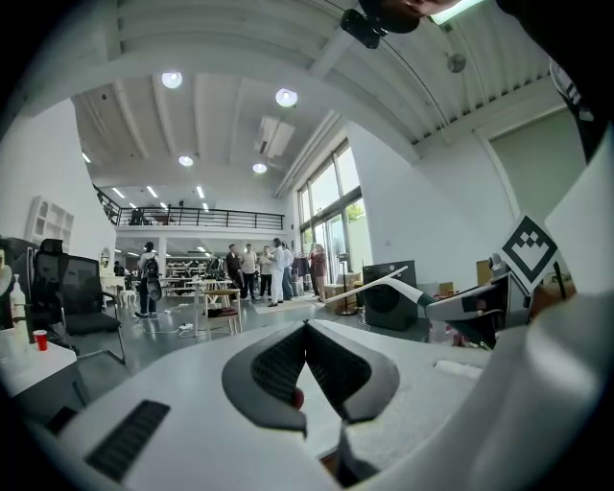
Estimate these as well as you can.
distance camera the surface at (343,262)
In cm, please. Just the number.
262.7
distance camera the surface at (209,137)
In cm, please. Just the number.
419.2
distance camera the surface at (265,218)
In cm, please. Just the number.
647.7
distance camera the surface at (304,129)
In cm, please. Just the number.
410.5
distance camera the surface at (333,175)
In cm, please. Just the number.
419.4
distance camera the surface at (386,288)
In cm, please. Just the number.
165.0
